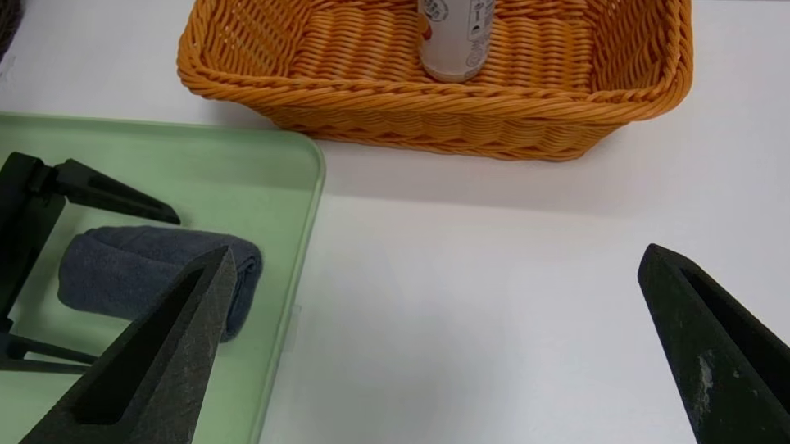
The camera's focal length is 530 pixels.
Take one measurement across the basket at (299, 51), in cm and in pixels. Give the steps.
Physical size ≈ 29.0 cm
Opposite edges: (179, 73), (691, 73)
Size in the image = 691 − 179 = 512 px
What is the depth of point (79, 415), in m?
0.076
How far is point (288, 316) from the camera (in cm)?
33.7
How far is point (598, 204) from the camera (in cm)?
35.5
